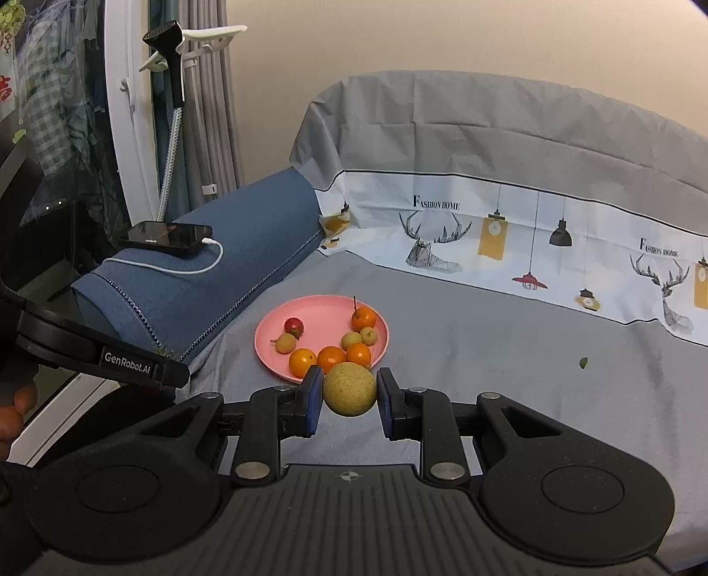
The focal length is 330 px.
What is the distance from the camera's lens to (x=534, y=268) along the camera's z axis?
0.664 metres

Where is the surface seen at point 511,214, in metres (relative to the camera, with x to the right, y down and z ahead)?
(0.374, -0.194, 0.697)

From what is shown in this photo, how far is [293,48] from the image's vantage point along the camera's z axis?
2.806ft

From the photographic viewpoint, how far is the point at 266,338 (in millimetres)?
497

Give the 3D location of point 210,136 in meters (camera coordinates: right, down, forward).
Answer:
(-0.478, -0.546, 0.958)

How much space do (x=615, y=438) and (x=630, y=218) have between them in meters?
0.571

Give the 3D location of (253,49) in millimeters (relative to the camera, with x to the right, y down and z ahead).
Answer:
(-347, -877, 895)

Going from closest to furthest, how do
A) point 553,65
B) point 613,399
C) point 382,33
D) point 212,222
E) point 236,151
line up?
point 613,399
point 212,222
point 553,65
point 382,33
point 236,151

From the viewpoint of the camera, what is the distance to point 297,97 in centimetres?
94.9

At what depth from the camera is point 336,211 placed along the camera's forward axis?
0.763m

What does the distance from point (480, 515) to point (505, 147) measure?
0.791 m

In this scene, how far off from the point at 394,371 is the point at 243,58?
45.86 inches

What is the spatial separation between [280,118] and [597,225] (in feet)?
3.363

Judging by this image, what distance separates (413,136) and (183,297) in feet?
2.041

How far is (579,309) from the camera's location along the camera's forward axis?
0.545 m

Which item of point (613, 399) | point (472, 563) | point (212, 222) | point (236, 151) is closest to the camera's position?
point (472, 563)

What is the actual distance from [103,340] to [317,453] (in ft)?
0.946

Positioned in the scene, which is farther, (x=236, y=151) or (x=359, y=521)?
(x=236, y=151)

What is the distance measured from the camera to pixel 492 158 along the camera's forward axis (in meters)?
0.670

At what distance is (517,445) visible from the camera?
0.202ft

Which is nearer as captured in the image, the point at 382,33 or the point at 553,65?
the point at 553,65

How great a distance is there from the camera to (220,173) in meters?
1.047

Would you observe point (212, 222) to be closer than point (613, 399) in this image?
No
